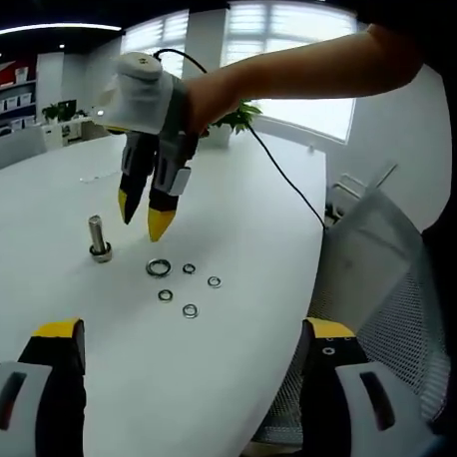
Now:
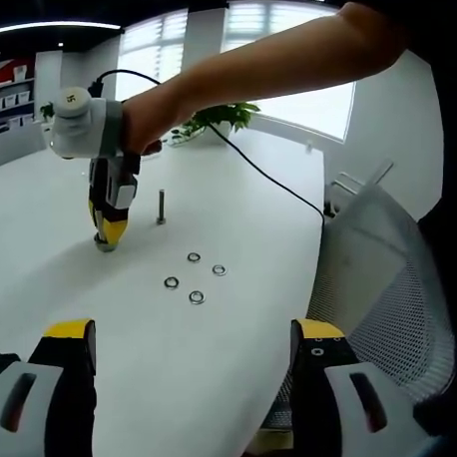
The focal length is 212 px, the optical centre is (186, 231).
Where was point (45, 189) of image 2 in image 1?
[44, 194]
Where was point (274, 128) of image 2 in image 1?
[277, 129]
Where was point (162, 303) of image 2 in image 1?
[157, 315]
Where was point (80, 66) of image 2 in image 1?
[82, 68]
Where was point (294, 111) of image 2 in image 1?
[297, 112]
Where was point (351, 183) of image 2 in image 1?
[353, 184]
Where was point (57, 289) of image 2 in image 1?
[54, 299]
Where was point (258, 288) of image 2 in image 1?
[256, 299]
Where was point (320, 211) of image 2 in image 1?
[320, 215]
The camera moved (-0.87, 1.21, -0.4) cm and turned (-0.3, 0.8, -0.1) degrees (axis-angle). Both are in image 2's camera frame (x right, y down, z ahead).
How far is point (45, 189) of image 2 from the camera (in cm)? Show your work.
In image 1: (44, 194)
Lens distortion: too large to triangulate
Depth ~ 45.3 cm
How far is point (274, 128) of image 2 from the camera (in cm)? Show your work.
In image 1: (277, 129)
Lens distortion: too large to triangulate
Depth ~ 229.3 cm
